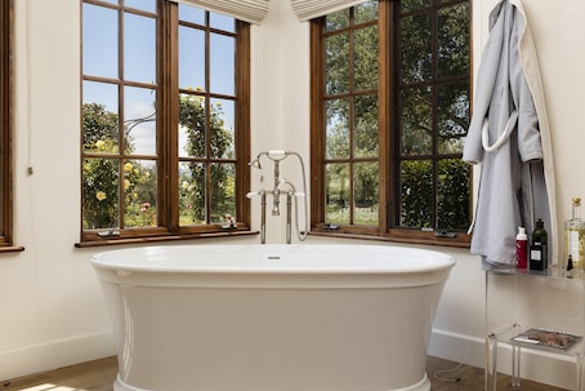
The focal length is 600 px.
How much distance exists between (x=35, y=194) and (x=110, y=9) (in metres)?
1.13

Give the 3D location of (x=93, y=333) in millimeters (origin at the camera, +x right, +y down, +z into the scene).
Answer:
(-1083, 749, 3243)

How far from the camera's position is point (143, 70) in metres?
3.50

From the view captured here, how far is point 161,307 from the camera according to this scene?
245 cm

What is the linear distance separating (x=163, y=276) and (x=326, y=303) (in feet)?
2.22

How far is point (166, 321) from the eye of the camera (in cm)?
246

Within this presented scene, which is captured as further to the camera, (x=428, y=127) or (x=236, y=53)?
(x=236, y=53)

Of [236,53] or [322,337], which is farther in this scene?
[236,53]

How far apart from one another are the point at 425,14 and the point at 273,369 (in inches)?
84.7

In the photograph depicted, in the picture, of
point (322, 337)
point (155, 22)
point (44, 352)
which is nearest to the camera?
point (322, 337)

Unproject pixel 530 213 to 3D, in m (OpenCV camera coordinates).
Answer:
(1.12, 0.08, 2.82)

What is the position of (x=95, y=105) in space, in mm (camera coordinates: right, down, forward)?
(-1096, -503, 3306)

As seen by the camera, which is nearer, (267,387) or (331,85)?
(267,387)

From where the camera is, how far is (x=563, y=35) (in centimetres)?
277

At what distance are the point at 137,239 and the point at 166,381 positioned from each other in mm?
1078

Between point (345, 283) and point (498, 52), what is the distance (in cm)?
137

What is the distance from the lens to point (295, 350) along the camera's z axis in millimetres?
2481

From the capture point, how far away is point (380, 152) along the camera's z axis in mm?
3563

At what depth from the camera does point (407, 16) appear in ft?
11.4

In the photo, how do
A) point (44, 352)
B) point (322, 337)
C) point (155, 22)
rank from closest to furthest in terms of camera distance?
point (322, 337) < point (44, 352) < point (155, 22)

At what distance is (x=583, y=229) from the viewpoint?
259 centimetres

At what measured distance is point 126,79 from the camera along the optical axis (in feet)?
11.2

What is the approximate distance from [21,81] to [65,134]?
336mm
